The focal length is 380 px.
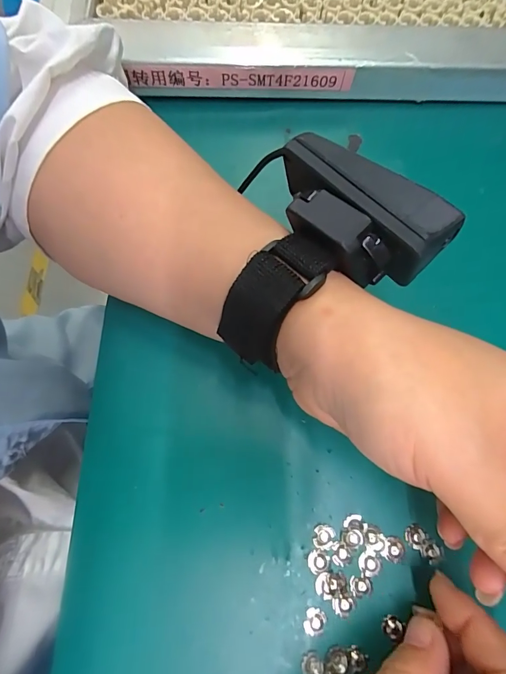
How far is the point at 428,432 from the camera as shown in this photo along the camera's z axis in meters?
0.109

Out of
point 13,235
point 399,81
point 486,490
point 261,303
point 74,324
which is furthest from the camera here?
point 74,324

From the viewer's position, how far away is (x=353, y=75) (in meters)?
0.247

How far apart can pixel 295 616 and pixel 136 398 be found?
0.155m

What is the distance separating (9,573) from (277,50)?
0.361 meters

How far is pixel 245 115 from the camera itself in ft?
0.897

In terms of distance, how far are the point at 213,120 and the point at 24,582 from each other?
33.1 cm

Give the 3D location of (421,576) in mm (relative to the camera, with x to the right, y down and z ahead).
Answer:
(79, 113, 178)

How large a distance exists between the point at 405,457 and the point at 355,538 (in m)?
0.088

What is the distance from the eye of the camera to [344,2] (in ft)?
0.865

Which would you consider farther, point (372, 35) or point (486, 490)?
point (372, 35)

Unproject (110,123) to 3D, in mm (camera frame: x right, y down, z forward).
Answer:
(-68, -102, 182)

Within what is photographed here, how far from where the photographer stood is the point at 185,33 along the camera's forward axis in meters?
0.243

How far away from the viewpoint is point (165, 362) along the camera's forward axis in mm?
229

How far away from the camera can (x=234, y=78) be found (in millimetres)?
248

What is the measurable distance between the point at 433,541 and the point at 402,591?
27mm

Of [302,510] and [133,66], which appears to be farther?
[133,66]

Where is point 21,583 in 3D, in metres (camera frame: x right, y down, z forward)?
(-0.141, 0.150, 0.231)

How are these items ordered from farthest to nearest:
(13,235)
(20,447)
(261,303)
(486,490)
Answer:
(13,235) > (20,447) > (261,303) > (486,490)

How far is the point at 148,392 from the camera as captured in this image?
24.9 centimetres

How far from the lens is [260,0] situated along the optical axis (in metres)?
0.260

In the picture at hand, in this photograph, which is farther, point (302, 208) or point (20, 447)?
point (20, 447)
